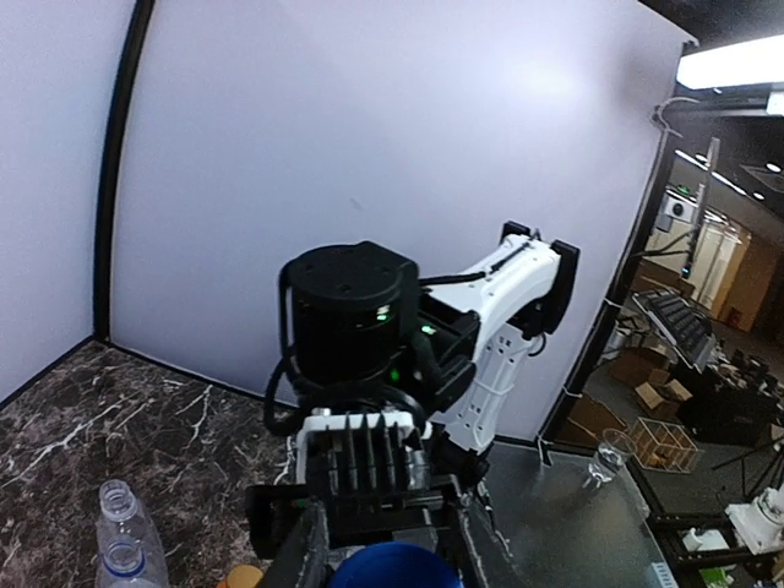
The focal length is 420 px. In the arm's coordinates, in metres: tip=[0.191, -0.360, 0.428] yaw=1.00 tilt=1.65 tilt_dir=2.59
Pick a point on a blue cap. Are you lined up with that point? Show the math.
Blue cap: at (382, 564)
Going straight down, the gripper lands: below the picture
Gap right in the picture: about -0.002 m
Gap up in the picture: about -0.012 m, ignoring height (the point only appears above the landing spot because of the viewpoint)
Picture right, in the arm's axes = (cos(yaw), sin(yaw)) = (cos(1.00), sin(1.00)) = (0.540, 0.841)
Picture up, in the arm's axes = (-sin(yaw), cos(yaw)) = (-0.841, 0.540)
Move = gap right * picture right + gap up * picture up = -0.002 * (0.540, 0.841) + (-0.012) * (-0.841, 0.540) = (0.009, -0.008) m
Goal = tip + move = (0.191, -0.360) + (0.009, -0.008) = (0.200, -0.368) m
Distance to move = sqrt(0.009^2 + (-0.008)^2) = 0.012 m
Lined up (within 0.02 m)? 0.012 < 0.02, so yes
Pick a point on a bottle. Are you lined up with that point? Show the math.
Bottle: at (124, 513)
Going straight down, the gripper lands: below the picture
Gap right in the picture: about -0.159 m
Gap up in the picture: about 0.122 m
Picture right, in the arm's axes = (cos(yaw), sin(yaw)) = (cos(1.00), sin(1.00)) = (0.540, 0.841)
Picture up, in the arm's axes = (-sin(yaw), cos(yaw)) = (-0.841, 0.540)
Move = gap right * picture right + gap up * picture up = -0.159 * (0.540, 0.841) + 0.122 * (-0.841, 0.540) = (-0.188, -0.068) m
Goal = tip + move = (0.191, -0.360) + (-0.188, -0.068) = (0.003, -0.428) m
Distance to move = sqrt((-0.188)^2 + (-0.068)^2) = 0.200 m
Lined up (within 0.02 m)? 0.200 >= 0.02, so no
